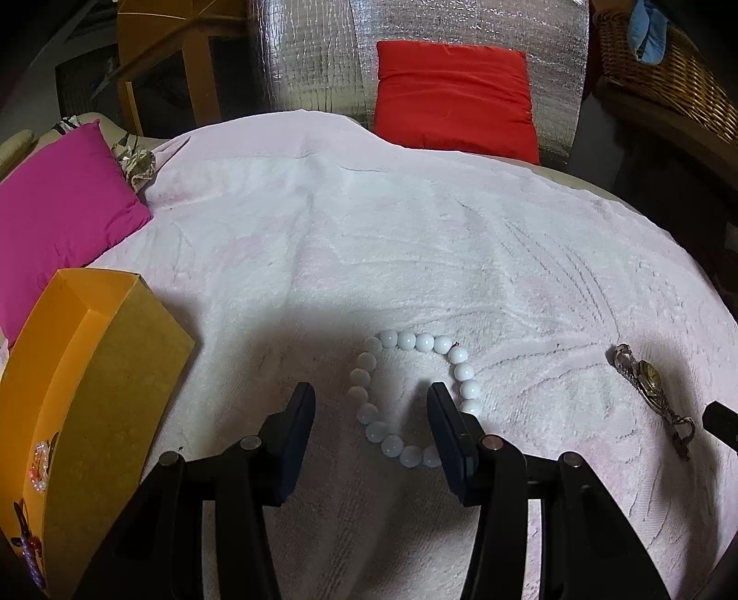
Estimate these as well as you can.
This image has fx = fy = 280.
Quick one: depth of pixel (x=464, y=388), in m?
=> 0.129 meters.
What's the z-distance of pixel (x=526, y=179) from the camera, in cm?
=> 31.6 centimeters.
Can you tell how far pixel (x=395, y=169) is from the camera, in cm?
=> 33.5 centimeters.
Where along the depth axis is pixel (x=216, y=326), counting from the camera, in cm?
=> 17.3 centimeters.
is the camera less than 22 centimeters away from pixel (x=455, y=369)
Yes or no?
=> Yes.
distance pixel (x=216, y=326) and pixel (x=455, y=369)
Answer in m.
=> 0.154 meters.
